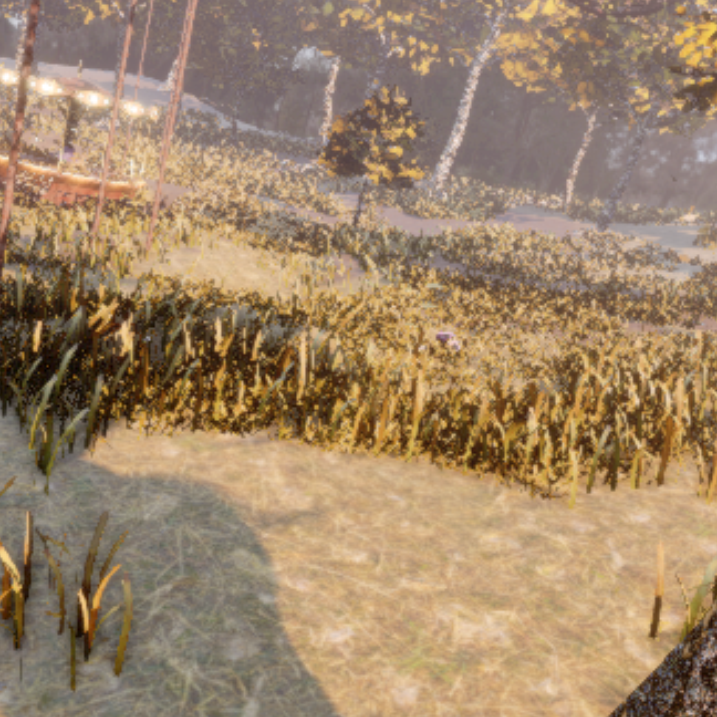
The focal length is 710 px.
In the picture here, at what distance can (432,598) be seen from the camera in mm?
7663

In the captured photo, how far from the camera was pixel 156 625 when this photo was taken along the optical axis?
6597 millimetres

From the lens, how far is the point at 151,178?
141 ft

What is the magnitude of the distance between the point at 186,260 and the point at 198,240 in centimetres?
295

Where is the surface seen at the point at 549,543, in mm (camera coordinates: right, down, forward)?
(2324, 2264, 9064)

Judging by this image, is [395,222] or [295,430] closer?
[295,430]

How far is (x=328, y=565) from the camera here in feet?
26.3

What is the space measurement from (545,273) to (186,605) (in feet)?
81.2

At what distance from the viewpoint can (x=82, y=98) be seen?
98.4 ft

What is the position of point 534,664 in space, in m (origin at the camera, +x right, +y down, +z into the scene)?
(1.60, 2.83, 6.84)

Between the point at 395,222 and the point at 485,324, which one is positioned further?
the point at 395,222

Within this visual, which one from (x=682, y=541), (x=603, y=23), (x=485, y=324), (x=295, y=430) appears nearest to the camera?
(x=682, y=541)

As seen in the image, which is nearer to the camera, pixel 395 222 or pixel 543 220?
pixel 395 222

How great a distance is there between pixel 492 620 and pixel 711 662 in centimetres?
393

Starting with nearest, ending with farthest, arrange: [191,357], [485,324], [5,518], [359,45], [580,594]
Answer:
[5,518], [580,594], [191,357], [485,324], [359,45]

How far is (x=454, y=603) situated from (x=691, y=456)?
654 cm

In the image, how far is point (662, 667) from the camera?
4083 millimetres

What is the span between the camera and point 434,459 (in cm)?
1146

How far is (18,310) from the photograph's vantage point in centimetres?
1194

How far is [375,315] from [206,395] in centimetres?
824

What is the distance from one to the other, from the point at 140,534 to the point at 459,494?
4.49 m

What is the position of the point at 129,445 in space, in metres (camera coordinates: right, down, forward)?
(-3.25, 1.22, 9.80)

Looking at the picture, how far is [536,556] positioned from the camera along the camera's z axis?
873cm
